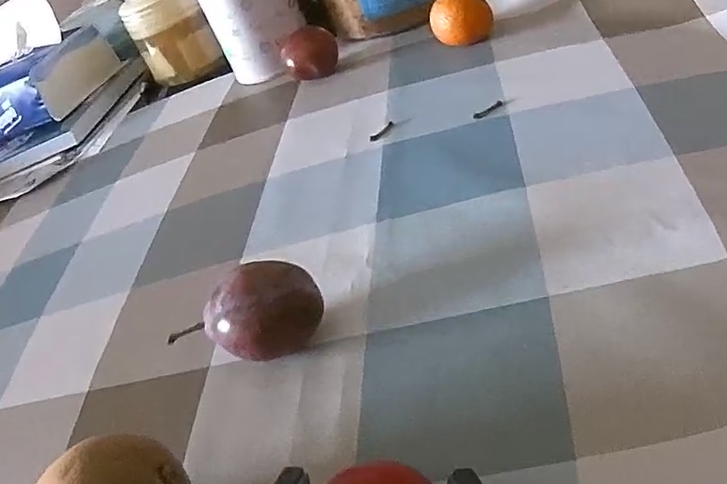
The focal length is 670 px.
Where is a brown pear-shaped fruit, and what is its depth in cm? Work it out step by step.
Position in the image: (267, 306)
Endpoints: (235, 355), (295, 264)
Apparent size = sqrt((295 - 235)^2 + (355 - 264)^2) = 109 px
Actual size ≈ 3.9 cm
Distance = focal length * actual size / apparent size = 670 * 3.9 / 109 = 24.0 cm
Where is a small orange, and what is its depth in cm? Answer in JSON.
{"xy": [460, 17], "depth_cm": 37.1}
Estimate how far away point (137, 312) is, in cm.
29.9
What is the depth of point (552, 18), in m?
0.378
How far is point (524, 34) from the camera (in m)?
0.372
